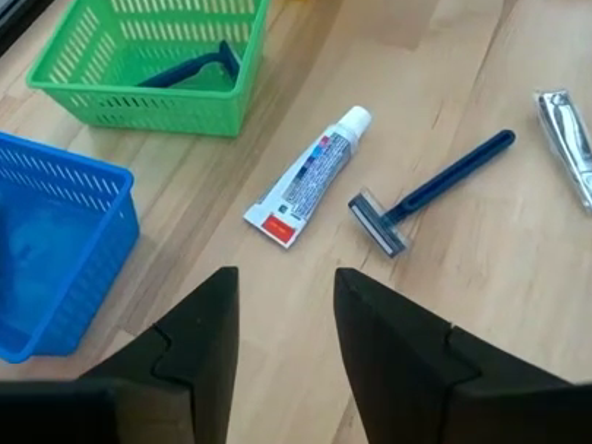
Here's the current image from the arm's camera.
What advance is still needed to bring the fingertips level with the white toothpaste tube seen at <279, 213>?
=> 176mm along the approach axis.
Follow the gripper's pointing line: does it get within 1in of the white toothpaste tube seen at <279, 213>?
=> No.
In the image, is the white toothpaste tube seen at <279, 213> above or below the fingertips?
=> The white toothpaste tube seen at <279, 213> appears above the fingertips in the image.
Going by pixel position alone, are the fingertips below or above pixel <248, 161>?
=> In the image, the fingertips are below pixel <248, 161>.
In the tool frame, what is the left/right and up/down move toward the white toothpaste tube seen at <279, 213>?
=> Go 10mm right and 46mm down.
